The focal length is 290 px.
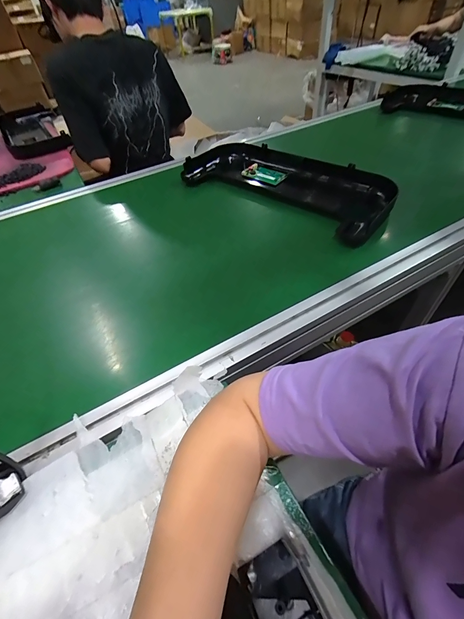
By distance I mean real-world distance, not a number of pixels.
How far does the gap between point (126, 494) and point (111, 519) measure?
0.023 m

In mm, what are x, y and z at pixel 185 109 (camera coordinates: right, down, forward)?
(-182, -788, 1148)

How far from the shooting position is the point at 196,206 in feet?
2.285

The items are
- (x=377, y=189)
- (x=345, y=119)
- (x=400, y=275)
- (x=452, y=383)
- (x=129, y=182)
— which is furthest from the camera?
(x=345, y=119)

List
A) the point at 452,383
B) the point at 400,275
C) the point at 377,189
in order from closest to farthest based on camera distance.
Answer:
the point at 452,383 → the point at 400,275 → the point at 377,189

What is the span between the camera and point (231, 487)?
0.668ft

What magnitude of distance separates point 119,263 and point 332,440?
2.091 ft

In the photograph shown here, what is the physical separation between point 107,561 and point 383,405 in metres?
0.279

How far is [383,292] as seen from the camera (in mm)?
493

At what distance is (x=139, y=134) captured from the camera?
0.987 metres

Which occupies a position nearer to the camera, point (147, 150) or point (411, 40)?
point (147, 150)

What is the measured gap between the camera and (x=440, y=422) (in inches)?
6.75

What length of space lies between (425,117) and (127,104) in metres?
0.914

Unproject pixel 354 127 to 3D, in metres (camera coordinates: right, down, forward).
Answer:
(0.411, -0.610, 0.972)

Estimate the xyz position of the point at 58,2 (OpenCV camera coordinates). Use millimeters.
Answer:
(-496, -878, 834)

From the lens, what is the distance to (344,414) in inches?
8.29

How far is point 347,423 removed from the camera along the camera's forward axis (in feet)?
0.684

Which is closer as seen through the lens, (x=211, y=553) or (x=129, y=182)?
(x=211, y=553)

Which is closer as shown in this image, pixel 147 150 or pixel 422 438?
pixel 422 438

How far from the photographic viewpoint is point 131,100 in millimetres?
918

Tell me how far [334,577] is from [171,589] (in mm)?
182

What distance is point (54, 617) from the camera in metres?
0.250

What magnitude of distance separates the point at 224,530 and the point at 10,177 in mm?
1007
